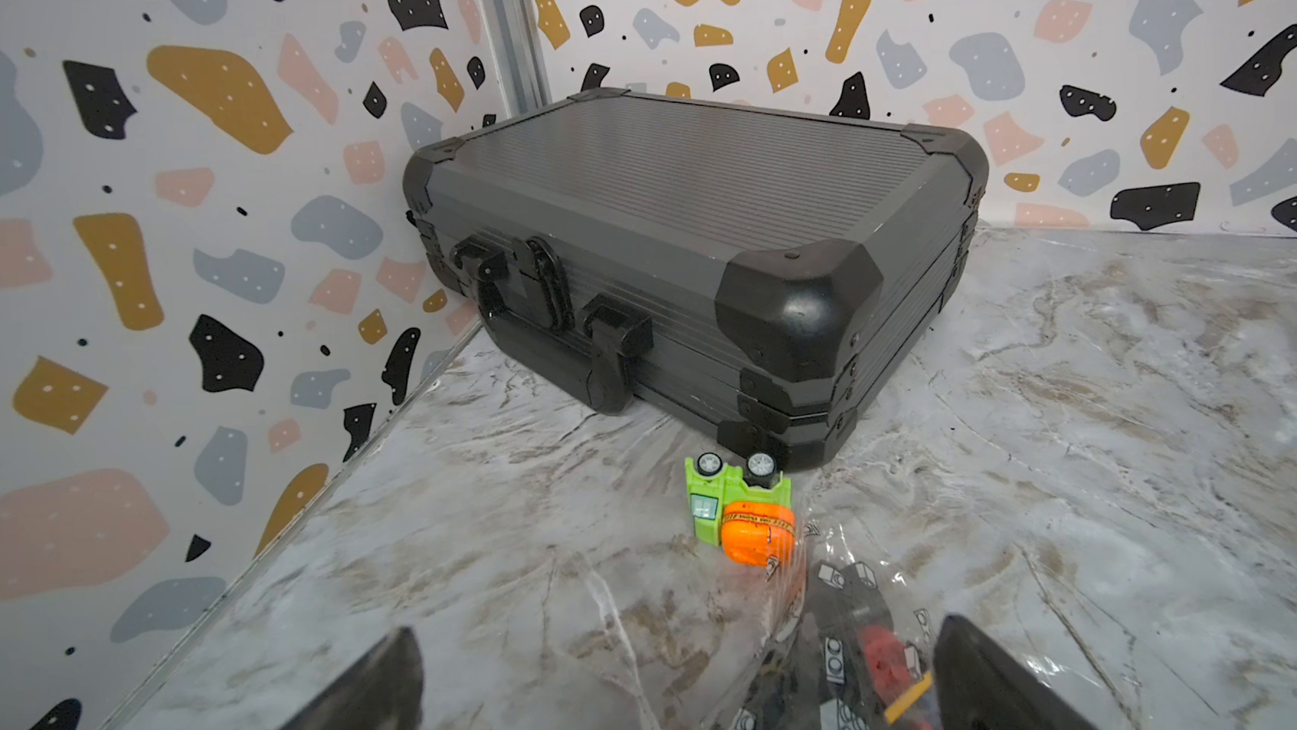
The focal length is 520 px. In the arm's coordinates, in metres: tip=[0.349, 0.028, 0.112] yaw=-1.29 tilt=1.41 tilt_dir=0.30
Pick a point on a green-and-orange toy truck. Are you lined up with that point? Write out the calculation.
Green-and-orange toy truck: at (737, 512)
Where the gripper would land, going straight down: below the image
Gap right in the image: about 0.020 m
Gap up in the image: about 0.091 m
Image right, in the arm's axes = (cos(yaw), sin(yaw)) = (cos(-1.29), sin(-1.29)) = (0.277, -0.961)
Image up, in the arm's axes = (-sin(yaw), cos(yaw)) = (0.961, 0.277)
Move = gap right * image right + gap up * image up = 0.020 * (0.277, -0.961) + 0.091 * (0.961, 0.277) = (0.093, 0.006) m
Target = tip + move = (0.349, 0.028) + (0.093, 0.006) = (0.442, 0.034) m
Distance to move = sqrt(0.093^2 + 0.006^2) = 0.093 m
Lined up (within 0.02 m)? 0.093 >= 0.02, so no
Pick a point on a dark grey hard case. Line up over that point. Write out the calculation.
Dark grey hard case: at (666, 238)
Where the gripper would land, going straight down: below the image
Gap right in the image: about -0.002 m
Gap up in the image: about 0.171 m
Image right, in the arm's axes = (cos(yaw), sin(yaw)) = (cos(-1.29), sin(-1.29)) = (0.277, -0.961)
Image up, in the arm's axes = (-sin(yaw), cos(yaw)) = (0.961, 0.277)
Move = gap right * image right + gap up * image up = -0.002 * (0.277, -0.961) + 0.171 * (0.961, 0.277) = (0.164, 0.049) m
Target = tip + move = (0.349, 0.028) + (0.164, 0.049) = (0.513, 0.077) m
Distance to move = sqrt(0.164^2 + 0.049^2) = 0.171 m
Lined up to begin with (within 0.02 m)? 0.171 >= 0.02, so no
